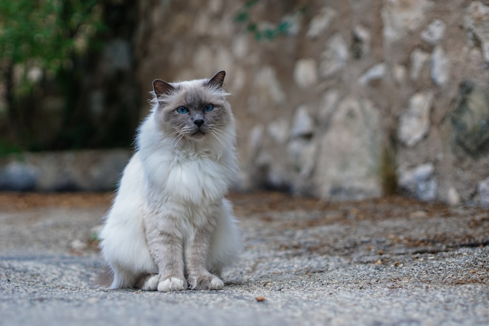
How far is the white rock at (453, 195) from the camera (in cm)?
398.0
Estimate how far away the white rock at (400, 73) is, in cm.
449.6
